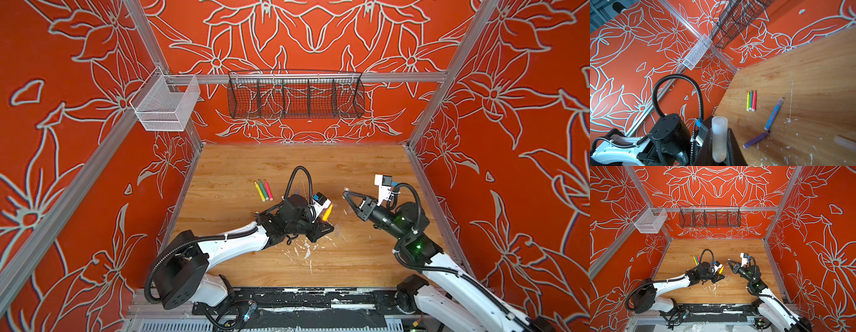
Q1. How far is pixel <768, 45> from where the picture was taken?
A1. 0.592 meters.

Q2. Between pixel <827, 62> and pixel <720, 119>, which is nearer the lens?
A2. Pixel <720, 119>.

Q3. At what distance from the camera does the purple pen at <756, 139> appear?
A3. 0.352 meters.

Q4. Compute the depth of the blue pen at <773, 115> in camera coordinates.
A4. 0.353 meters.

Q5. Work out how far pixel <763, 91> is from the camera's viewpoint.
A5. 0.485 meters.

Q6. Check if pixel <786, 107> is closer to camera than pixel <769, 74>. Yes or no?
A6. Yes.

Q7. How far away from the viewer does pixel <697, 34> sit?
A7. 0.839 meters.

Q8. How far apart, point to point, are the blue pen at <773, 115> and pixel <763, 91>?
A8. 0.153 meters.

